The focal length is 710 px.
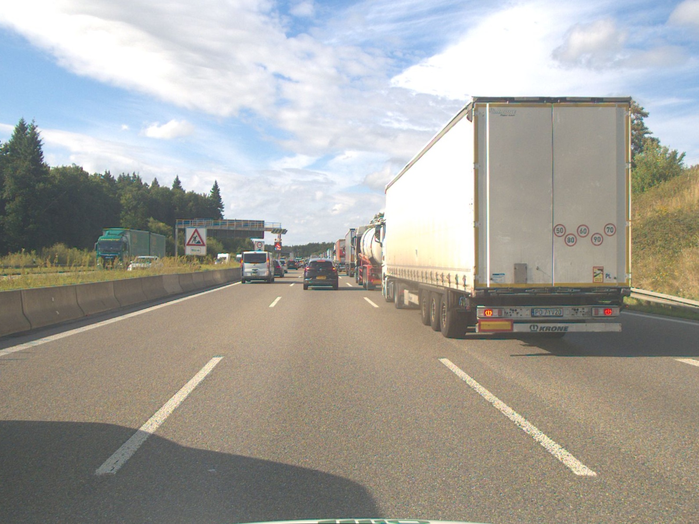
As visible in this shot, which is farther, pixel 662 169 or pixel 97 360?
pixel 662 169

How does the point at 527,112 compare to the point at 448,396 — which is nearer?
the point at 448,396

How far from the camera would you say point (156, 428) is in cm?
641

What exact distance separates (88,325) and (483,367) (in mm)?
10023

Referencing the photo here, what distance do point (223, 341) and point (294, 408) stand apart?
615 cm

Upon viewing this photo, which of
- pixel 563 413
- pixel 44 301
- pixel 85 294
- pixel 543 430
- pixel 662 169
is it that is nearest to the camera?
pixel 543 430

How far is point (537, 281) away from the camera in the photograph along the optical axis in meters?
11.3

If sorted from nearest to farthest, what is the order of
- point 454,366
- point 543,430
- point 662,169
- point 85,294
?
1. point 543,430
2. point 454,366
3. point 85,294
4. point 662,169

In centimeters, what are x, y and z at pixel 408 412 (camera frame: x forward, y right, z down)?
(719, 60, 146)

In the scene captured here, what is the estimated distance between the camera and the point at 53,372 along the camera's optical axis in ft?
31.2

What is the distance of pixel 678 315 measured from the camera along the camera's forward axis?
65.4 feet

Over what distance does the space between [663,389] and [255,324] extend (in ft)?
33.3

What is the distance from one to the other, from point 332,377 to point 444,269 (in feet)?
17.1

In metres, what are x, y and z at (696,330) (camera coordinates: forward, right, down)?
(15.61, 7.60, 1.44)

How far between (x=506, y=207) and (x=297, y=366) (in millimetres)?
4094

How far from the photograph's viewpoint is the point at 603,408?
24.5 ft

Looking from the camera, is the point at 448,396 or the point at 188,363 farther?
the point at 188,363

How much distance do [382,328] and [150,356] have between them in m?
6.19

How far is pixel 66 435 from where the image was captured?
241 inches

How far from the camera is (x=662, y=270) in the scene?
1175 inches

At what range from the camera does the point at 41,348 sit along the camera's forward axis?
11973 millimetres

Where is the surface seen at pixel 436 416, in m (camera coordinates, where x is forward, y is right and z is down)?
(7.01, 0.86, 1.46)

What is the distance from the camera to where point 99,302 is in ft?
67.5
